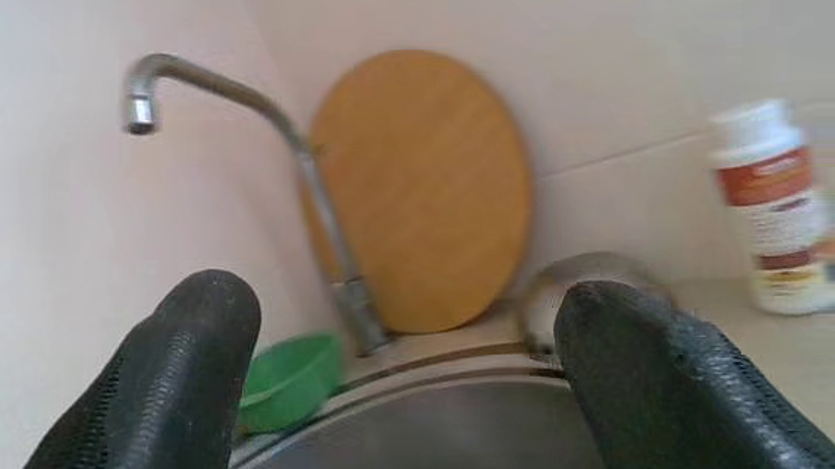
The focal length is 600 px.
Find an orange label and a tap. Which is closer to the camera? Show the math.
Orange label: at (771, 179), depth ≈ 36.9 cm
Tap: at (351, 292), depth ≈ 62.3 cm
Compare the depths: 36.9 < 62.3
Closer to the camera: orange label
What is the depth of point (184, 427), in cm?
6.6
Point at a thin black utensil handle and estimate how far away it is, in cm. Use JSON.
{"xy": [165, 424], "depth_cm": 6.3}
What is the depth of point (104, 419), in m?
0.06
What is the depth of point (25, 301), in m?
0.50
